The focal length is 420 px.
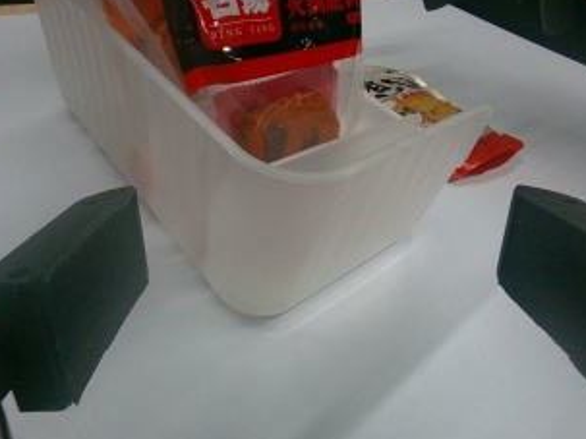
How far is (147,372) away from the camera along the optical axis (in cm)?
16.3

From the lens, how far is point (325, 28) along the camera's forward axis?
20.2 centimetres

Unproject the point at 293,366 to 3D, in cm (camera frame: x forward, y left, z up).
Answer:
(17.5, 0.0, -6.2)

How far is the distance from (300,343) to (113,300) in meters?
0.12

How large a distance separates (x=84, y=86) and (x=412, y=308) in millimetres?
204

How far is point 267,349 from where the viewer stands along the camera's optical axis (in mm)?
179

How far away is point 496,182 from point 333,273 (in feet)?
0.61

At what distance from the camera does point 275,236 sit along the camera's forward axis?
0.463 ft

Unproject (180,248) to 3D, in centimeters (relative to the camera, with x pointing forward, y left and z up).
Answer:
(20.8, 5.6, -1.4)

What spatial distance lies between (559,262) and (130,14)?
171 mm

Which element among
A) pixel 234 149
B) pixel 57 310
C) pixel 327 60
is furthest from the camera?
pixel 327 60

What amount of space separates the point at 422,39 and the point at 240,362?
1.575ft

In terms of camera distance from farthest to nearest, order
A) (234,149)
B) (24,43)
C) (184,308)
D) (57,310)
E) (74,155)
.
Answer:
1. (24,43)
2. (74,155)
3. (184,308)
4. (234,149)
5. (57,310)

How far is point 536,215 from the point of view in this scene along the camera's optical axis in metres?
0.09

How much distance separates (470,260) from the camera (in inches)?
9.59

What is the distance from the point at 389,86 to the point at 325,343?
0.850 feet

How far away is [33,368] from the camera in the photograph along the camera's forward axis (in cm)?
6.3

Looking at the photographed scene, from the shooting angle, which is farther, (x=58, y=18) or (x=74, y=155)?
(x=74, y=155)

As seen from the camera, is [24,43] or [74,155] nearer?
[74,155]

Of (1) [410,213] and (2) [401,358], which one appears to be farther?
(1) [410,213]

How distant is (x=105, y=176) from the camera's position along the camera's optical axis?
0.782 feet

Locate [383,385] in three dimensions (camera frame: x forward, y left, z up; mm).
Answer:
(176, -38, -70)

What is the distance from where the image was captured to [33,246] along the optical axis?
68 millimetres
